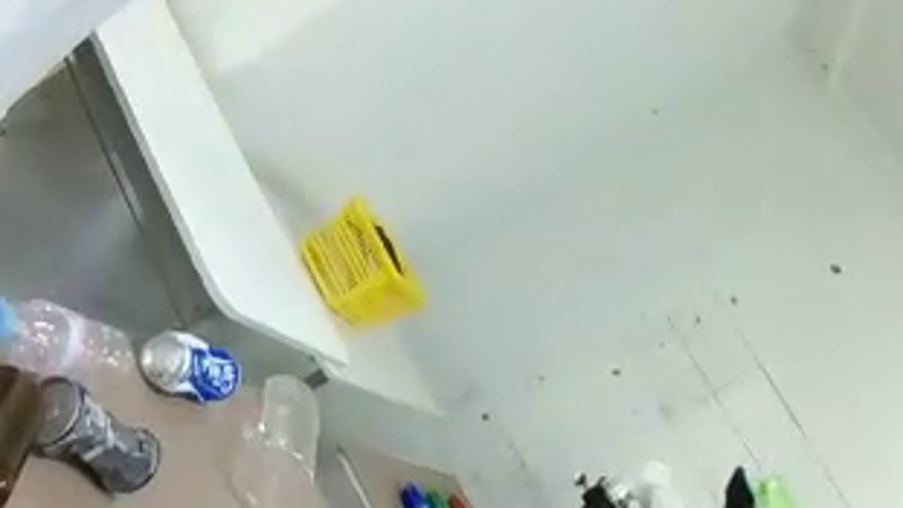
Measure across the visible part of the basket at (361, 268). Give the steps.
True size ≈ 26.8 cm
Edge pixels: (326, 224), (393, 318)
Size in pixels = √((393 - 326)² + (318 - 224)²) = 115 px
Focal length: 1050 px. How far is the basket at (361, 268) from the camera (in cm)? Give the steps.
Distance = focal length × true size / size in pixels = 1050 × 26.8 / 115 = 244.7 cm
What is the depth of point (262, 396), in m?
1.17
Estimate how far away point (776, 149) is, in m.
3.55
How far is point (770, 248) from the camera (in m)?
3.49
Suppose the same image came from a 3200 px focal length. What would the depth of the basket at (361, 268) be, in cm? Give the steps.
Distance = focal length × true size / size in pixels = 3200 × 26.8 / 115 = 745.7 cm
